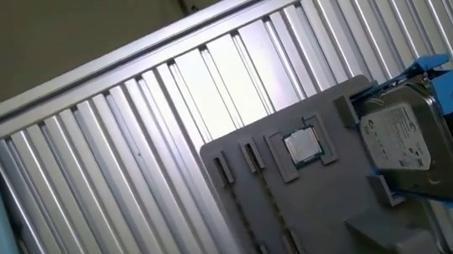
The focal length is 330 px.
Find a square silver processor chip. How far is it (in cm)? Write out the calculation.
Pixel: (303, 146)
Edges: (297, 131), (309, 161)
Size in pixels = √((309 - 297)² + (161 - 131)²) = 32 px
Real size ≈ 3.5 cm
Distance = focal length × real size / size in pixels = 330 × 3.5 / 32 = 36.1 cm
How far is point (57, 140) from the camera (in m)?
0.368
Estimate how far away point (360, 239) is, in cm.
37.6
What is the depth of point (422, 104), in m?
0.237
